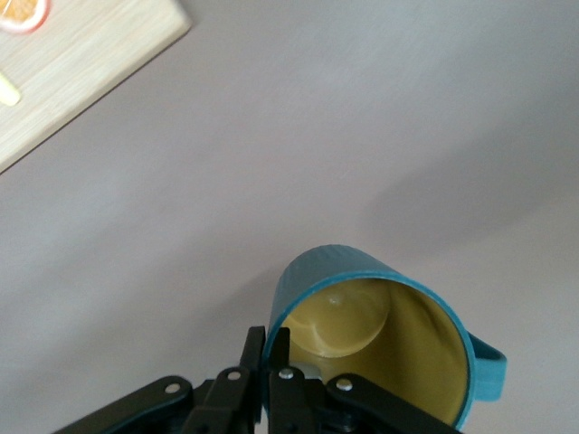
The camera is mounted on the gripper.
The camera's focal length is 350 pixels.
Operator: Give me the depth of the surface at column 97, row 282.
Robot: 36.4 centimeters
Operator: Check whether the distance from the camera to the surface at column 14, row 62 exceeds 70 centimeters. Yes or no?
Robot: no
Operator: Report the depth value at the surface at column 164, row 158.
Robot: 33.7 centimeters
